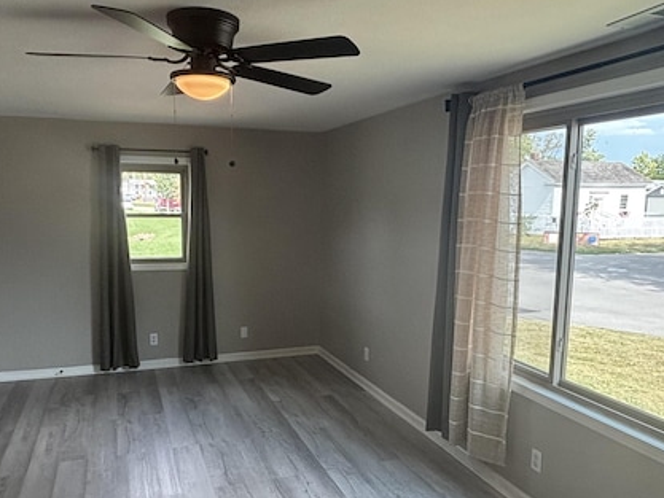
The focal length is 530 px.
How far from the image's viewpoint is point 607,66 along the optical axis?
8.15ft

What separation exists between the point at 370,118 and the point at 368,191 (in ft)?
2.06

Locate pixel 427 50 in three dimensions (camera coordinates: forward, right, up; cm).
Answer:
(262, 45, 95)

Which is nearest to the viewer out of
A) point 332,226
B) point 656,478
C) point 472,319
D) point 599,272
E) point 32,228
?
point 656,478

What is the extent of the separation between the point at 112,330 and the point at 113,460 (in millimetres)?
1808

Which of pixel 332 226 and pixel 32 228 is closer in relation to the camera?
pixel 32 228

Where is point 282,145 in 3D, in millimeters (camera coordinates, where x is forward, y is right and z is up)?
(5479, -522, 1065)

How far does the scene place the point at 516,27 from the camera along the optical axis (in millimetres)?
2311

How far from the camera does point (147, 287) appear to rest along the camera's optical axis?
507 cm

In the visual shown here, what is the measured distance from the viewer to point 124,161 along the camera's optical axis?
4.92m

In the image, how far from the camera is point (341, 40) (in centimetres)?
185

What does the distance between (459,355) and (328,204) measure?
2.67 meters

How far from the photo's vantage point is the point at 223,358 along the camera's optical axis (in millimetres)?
5414

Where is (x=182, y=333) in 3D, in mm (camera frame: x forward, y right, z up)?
(5221, -1530, -862)

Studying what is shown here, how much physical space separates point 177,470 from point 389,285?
217 cm

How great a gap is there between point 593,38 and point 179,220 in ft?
12.7

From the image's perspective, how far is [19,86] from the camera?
3322 millimetres

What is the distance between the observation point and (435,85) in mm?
3399

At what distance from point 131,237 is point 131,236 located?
16mm

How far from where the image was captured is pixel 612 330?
2.65 meters

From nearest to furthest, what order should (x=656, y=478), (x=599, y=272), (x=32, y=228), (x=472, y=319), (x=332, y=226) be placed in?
(x=656, y=478) < (x=599, y=272) < (x=472, y=319) < (x=32, y=228) < (x=332, y=226)

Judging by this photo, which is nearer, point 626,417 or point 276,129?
point 626,417

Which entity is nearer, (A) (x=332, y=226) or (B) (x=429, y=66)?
(B) (x=429, y=66)
